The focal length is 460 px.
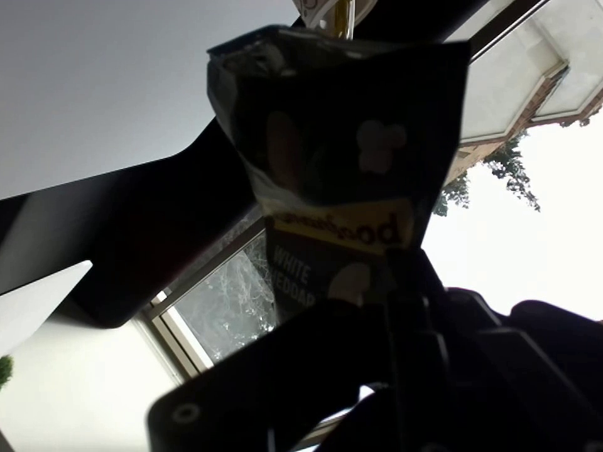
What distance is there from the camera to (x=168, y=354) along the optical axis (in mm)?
2425

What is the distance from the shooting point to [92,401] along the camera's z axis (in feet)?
6.636

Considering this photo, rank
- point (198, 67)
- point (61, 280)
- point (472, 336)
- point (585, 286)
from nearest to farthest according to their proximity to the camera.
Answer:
point (472, 336) → point (198, 67) → point (61, 280) → point (585, 286)

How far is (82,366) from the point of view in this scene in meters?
2.068

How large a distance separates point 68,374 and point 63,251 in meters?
0.547

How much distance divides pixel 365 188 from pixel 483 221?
2.043 metres

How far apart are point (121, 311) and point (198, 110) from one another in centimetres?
163.3

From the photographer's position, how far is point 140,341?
2.352 meters

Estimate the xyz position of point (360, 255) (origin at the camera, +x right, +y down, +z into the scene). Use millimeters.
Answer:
(19, 10, 151)

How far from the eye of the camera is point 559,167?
1.752m

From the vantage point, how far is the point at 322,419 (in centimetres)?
11.4

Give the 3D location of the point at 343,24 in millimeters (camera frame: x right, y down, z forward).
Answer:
(46, -216, 493)

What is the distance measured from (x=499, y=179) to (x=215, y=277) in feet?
4.781

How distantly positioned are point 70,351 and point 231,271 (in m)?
0.791

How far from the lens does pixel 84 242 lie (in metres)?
1.943

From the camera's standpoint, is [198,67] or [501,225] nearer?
[198,67]

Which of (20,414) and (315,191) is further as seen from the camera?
(20,414)

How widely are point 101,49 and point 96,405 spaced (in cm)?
192.1

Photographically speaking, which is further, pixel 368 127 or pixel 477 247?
pixel 477 247

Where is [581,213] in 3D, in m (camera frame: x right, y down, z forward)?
(1.046, -0.046, 1.678)

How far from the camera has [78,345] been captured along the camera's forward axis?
210.4 centimetres

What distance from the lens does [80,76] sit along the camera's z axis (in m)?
0.526

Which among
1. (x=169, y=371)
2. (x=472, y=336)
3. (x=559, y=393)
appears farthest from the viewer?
(x=169, y=371)
